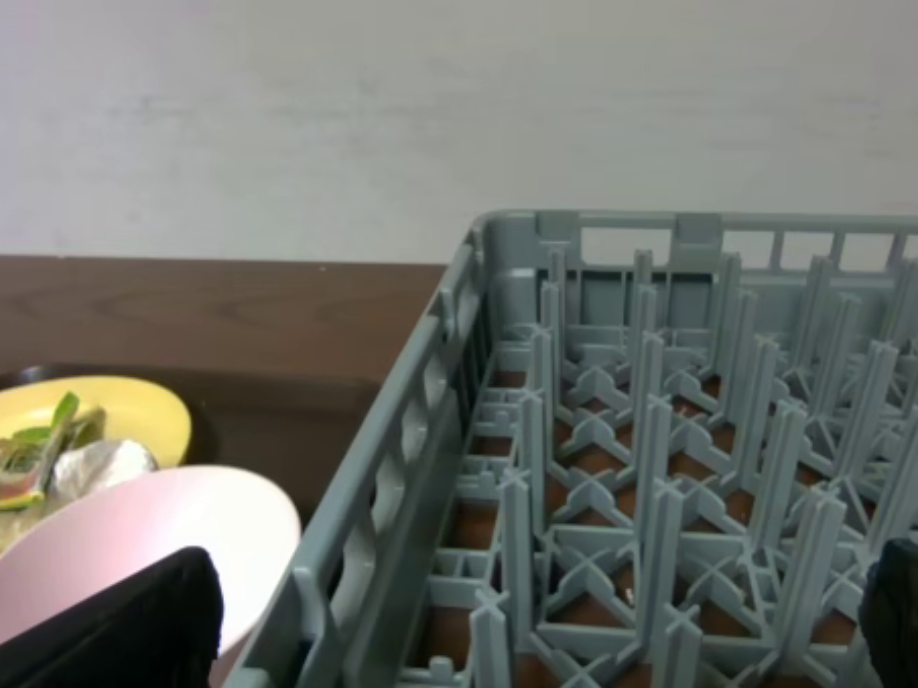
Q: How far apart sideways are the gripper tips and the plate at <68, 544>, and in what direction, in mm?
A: left by 193 mm
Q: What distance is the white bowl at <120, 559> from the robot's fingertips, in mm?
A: ~263 mm
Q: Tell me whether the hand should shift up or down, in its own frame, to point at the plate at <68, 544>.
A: down
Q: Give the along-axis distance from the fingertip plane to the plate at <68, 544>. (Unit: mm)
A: ~142 mm
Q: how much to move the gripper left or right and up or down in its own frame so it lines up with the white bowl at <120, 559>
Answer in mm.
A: left by 179 mm and down by 124 mm
